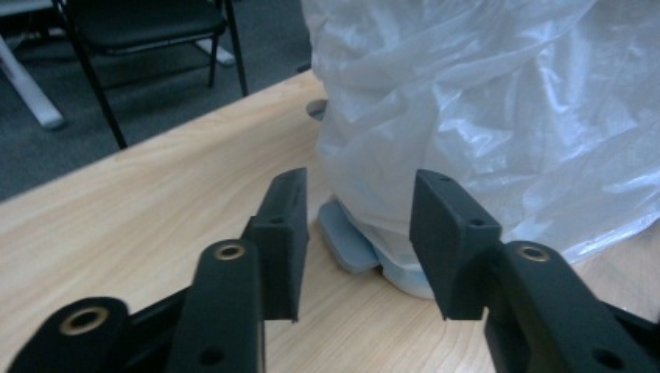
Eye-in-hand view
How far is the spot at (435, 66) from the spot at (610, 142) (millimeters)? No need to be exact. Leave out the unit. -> 71
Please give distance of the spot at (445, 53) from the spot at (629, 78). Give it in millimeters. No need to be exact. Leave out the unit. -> 59
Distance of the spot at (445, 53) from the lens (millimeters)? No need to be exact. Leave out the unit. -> 127
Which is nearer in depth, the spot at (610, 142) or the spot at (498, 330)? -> spot at (498, 330)
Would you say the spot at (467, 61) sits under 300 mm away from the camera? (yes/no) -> Yes.
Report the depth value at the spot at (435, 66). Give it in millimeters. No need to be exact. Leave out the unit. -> 130
